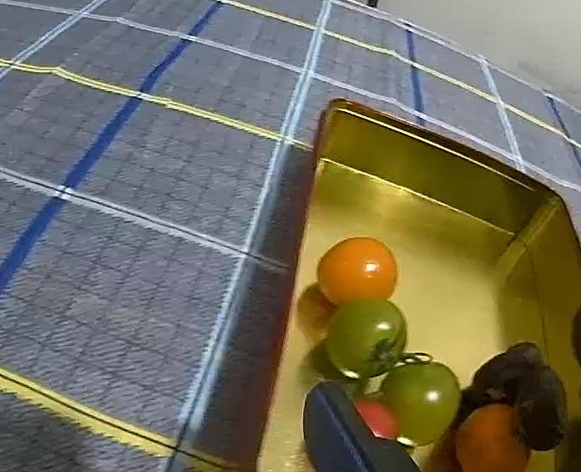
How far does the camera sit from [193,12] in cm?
44.8

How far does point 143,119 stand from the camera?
31.2 centimetres

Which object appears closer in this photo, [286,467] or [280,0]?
[286,467]

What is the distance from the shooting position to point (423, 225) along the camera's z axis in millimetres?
319

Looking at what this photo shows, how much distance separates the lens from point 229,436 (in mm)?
193

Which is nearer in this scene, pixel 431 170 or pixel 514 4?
pixel 431 170

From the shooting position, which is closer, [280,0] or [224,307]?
[224,307]

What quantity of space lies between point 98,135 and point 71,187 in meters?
0.050

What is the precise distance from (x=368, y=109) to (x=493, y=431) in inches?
7.51

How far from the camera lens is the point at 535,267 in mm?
324

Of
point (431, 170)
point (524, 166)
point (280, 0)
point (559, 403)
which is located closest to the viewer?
point (559, 403)

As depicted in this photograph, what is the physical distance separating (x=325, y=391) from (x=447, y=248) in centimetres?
22.2

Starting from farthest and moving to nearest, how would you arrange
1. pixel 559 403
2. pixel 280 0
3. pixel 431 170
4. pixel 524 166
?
pixel 280 0 → pixel 524 166 → pixel 431 170 → pixel 559 403

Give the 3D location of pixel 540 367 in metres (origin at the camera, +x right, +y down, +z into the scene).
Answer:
(0.116, 0.055, 0.207)

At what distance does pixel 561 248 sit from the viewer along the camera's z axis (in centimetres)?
29.9

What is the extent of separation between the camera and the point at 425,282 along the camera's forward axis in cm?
28.6

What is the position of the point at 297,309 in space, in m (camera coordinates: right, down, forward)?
(0.004, 0.035, 0.245)

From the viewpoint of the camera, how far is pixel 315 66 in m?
0.432

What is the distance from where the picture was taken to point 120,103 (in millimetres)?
319

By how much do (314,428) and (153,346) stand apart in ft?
0.390

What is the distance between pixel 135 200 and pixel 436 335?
6.92 inches

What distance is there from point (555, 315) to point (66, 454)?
27.7 cm

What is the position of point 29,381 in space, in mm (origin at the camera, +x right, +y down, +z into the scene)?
(-101, 59, 178)
